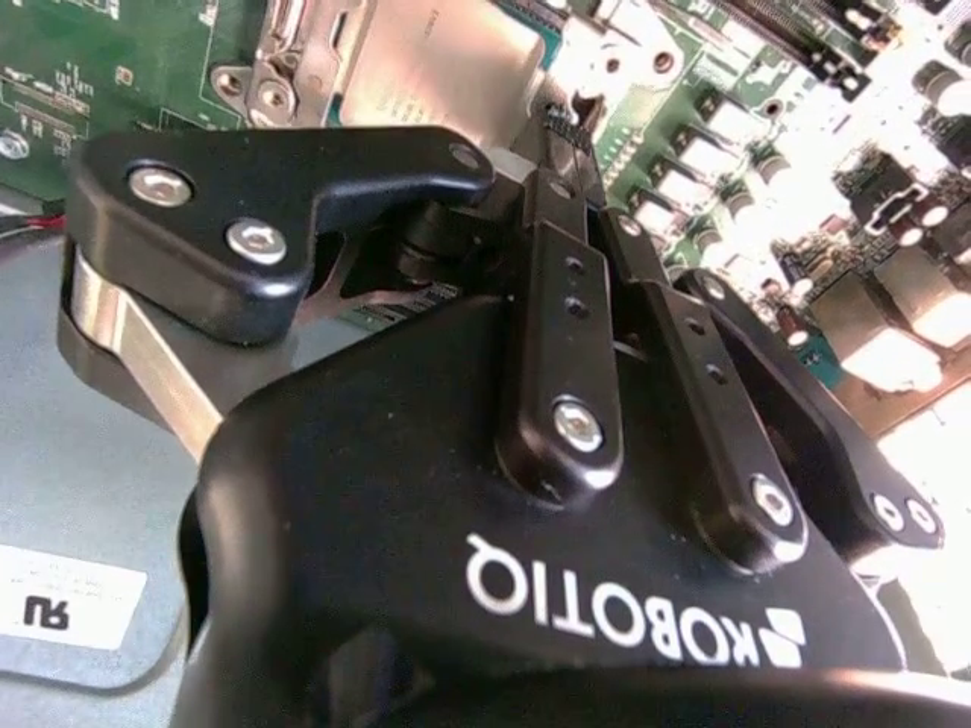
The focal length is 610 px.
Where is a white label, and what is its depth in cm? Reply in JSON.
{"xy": [62, 599], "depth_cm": 12.2}
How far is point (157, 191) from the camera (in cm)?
6.8
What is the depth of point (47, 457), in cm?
13.8
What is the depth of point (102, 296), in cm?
7.0
